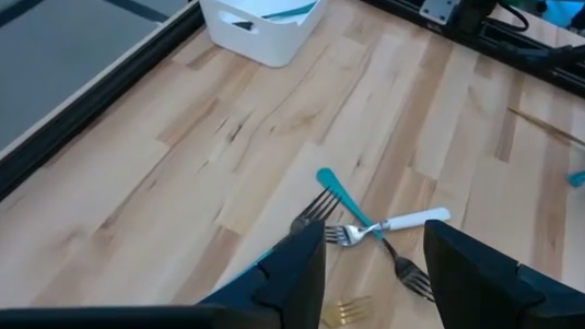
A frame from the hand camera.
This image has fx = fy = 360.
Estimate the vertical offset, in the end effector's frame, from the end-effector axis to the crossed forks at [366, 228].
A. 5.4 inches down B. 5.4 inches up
A.

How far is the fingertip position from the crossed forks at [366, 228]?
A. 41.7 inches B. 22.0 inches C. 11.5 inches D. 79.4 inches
C.

